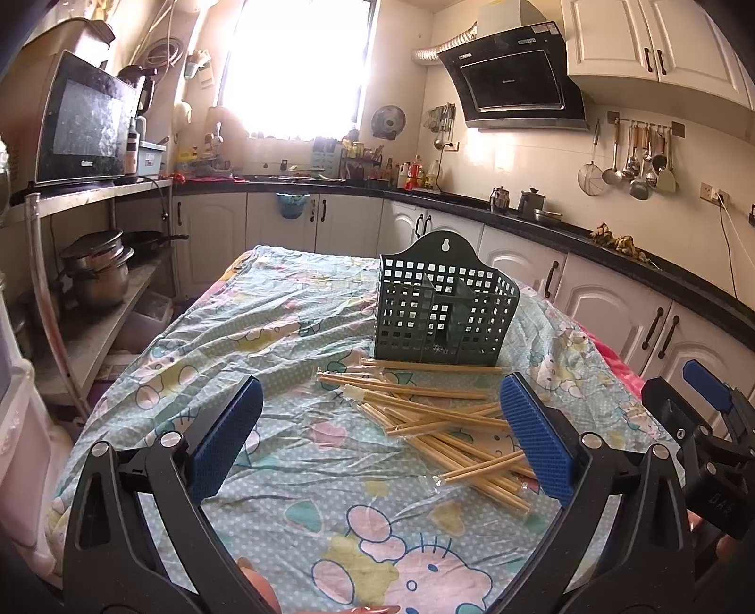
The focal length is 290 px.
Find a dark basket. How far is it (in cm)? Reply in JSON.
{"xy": [447, 308], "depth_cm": 34.6}
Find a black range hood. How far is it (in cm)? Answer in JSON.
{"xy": [509, 77], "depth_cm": 112.3}
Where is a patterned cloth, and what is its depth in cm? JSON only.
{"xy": [336, 510], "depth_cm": 17.3}
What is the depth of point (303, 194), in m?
1.481
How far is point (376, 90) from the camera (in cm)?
192.0
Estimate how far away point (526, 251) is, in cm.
92.5
